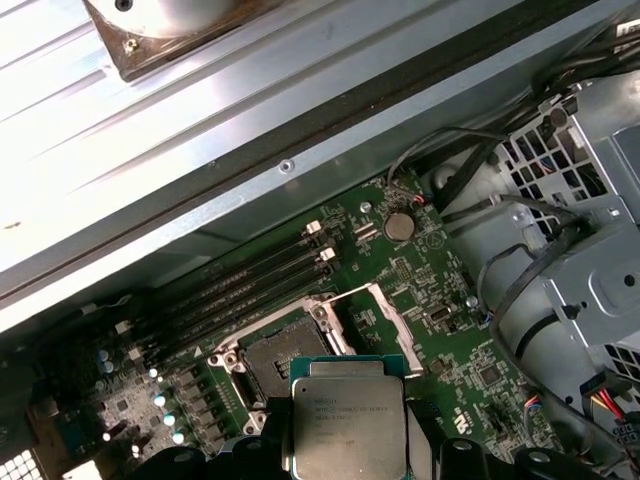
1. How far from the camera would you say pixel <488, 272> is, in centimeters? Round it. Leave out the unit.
29
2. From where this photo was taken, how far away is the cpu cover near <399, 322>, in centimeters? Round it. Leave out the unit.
28
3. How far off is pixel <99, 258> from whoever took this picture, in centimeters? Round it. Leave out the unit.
13
